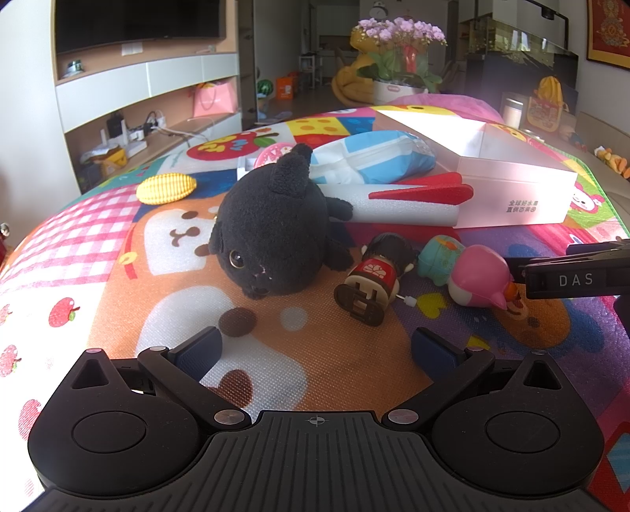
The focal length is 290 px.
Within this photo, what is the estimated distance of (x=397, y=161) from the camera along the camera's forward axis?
0.666 ft

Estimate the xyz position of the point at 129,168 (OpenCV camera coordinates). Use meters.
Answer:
(-0.876, -0.431, 1.150)

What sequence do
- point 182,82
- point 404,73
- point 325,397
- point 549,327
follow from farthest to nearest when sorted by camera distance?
point 182,82
point 404,73
point 549,327
point 325,397

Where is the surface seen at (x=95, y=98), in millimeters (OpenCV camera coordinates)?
(-884, -647, 805)

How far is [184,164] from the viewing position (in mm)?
356

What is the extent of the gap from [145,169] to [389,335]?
0.387 m

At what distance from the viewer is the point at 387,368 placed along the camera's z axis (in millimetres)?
141

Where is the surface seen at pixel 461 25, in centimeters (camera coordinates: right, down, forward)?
(230.9, -367.9, 309.2)

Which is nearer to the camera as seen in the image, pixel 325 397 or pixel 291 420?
pixel 291 420

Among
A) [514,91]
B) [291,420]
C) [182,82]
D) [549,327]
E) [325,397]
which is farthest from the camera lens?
[514,91]

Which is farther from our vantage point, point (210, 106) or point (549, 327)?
point (210, 106)

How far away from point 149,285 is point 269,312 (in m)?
0.092

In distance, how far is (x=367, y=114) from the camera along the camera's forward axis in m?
0.538

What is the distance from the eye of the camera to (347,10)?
157.03 inches

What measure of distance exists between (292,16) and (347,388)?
207.55 inches

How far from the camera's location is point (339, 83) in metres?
1.742

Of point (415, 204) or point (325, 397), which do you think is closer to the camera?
point (325, 397)

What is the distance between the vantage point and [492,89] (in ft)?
5.366

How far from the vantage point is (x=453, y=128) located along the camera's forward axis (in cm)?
37.0

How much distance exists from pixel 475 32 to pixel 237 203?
8.896 feet

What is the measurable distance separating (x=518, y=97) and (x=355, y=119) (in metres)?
1.843

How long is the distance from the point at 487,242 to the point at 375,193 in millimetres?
119

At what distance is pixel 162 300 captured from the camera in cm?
17.5
